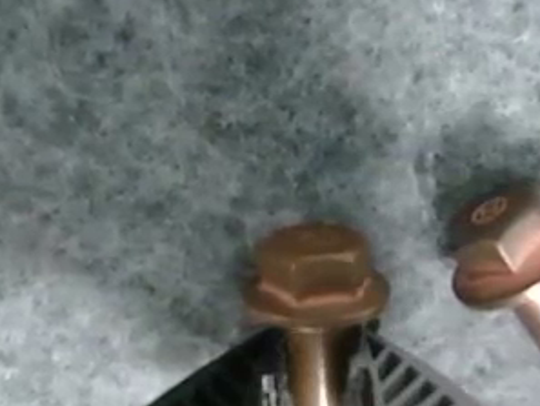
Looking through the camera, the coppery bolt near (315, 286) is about 11cm away.
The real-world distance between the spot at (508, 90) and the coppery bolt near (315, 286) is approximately 4cm.
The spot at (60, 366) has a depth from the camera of 12cm.
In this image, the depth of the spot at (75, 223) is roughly 11cm.
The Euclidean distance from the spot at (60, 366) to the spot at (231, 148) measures 4cm.
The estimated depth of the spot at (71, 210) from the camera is 11cm.
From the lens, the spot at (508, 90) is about 10cm away.
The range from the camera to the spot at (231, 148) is 11cm.
